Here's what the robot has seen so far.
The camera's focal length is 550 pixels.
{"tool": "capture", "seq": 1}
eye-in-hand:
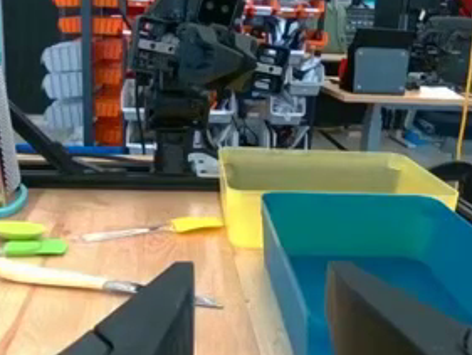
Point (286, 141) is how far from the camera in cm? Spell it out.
two hundred forty-seven centimetres
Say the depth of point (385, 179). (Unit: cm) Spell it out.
seventy-eight centimetres
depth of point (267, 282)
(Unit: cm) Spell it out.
fifty-two centimetres
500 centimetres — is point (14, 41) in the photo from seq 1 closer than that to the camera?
yep
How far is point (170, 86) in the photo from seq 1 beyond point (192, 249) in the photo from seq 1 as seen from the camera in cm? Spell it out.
twelve centimetres
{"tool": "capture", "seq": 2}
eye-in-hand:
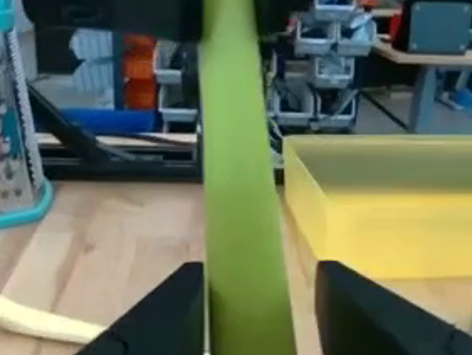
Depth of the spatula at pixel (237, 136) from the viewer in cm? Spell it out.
nine centimetres
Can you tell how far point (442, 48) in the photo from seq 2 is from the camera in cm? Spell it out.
two hundred fourteen centimetres
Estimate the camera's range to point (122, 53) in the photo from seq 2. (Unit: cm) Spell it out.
two hundred eighty-two centimetres
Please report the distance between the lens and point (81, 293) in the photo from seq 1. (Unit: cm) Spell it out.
forty-eight centimetres
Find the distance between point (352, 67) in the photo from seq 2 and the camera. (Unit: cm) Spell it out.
two hundred eighteen centimetres
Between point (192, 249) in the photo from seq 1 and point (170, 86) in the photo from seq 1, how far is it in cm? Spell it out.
twenty-three centimetres
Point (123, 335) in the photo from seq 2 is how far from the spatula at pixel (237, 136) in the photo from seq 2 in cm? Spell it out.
three centimetres
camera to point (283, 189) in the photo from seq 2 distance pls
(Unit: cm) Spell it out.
sixty centimetres
